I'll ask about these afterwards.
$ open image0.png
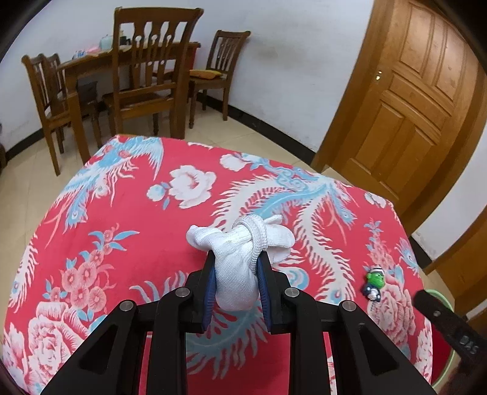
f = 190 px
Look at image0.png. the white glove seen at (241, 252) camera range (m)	0.11
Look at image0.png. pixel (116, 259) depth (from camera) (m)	0.14
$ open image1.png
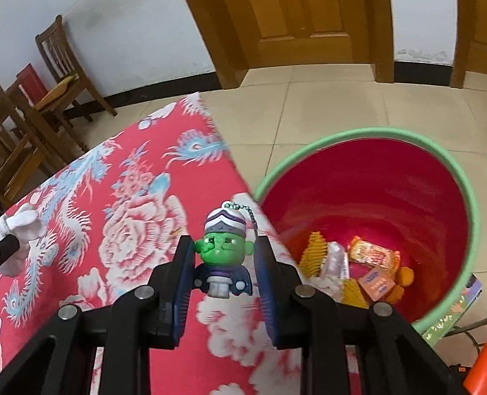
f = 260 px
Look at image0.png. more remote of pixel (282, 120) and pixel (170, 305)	pixel (282, 120)
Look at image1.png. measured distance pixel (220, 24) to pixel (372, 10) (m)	0.81
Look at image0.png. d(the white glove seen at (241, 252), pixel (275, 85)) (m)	1.56
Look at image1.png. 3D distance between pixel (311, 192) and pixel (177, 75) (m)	1.44
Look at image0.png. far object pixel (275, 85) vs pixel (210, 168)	pixel (275, 85)
